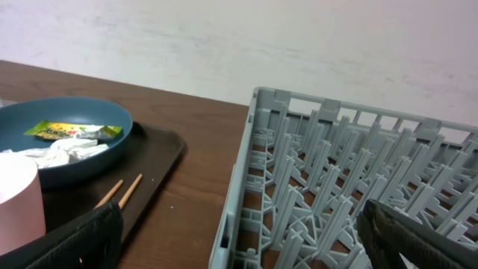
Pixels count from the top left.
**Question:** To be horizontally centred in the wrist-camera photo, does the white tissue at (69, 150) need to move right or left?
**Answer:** right

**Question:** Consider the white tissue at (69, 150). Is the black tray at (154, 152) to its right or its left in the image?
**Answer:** right

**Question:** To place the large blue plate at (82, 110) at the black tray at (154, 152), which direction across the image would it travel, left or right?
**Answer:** right

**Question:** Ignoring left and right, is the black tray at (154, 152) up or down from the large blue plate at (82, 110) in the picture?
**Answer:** down

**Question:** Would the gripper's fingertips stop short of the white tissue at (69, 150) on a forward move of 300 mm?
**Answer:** no

